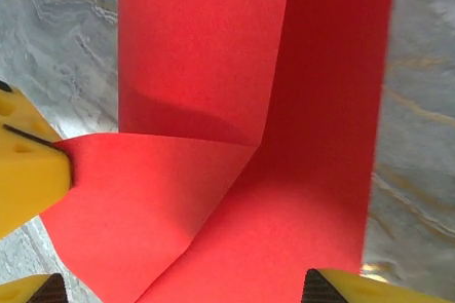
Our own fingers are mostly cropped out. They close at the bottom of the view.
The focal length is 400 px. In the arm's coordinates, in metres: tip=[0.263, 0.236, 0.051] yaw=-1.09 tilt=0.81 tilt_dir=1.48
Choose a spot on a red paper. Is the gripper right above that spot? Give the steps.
Red paper: pixel (197, 216)
Where the gripper would land: (269, 249)
Error right in the picture ≈ -0.023 m
Error up in the picture ≈ 0.008 m
Picture right, in the arm's axes = (cos(yaw), sin(yaw)) = (cos(-1.09), sin(-1.09)) = (0.462, -0.887)
Picture up, in the arm's axes = (-sin(yaw), cos(yaw)) = (0.887, 0.462)
Move = error right * picture right + error up * picture up = -0.023 * (0.462, -0.887) + 0.008 * (0.887, 0.462) = (-0.004, 0.024) m
New position = tip + move = (0.263, 0.236) + (-0.004, 0.024) = (0.259, 0.260) m
Length of the move = sqrt((-0.004)^2 + 0.024^2) = 0.024 m
Lined up (within 0.02 m)? 0.024 >= 0.02, so no
